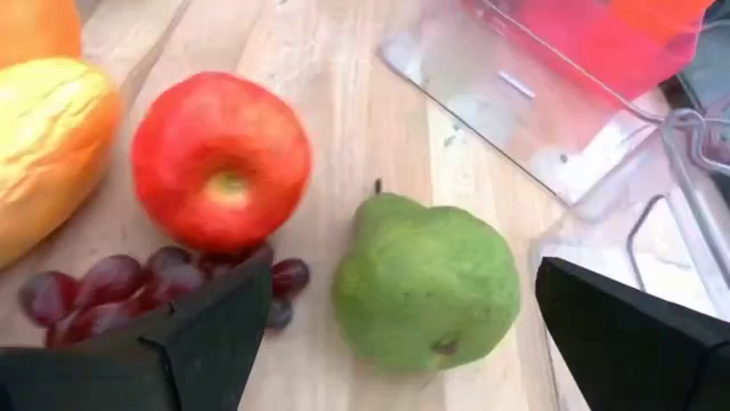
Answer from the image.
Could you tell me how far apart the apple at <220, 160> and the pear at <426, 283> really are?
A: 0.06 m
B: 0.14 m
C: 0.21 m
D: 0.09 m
D: 0.09 m
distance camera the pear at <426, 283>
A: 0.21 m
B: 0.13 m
B: 0.13 m
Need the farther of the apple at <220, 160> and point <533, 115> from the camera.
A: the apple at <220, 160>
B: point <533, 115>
B: point <533, 115>
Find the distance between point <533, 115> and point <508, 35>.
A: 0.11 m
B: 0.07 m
A: 0.11 m
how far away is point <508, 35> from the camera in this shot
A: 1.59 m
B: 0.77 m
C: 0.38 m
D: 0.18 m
C: 0.38 m
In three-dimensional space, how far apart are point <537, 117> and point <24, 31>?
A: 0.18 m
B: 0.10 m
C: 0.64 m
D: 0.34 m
D: 0.34 m
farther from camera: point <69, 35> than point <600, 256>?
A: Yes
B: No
B: No
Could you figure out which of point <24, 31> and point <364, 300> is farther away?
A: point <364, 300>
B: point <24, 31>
B: point <24, 31>
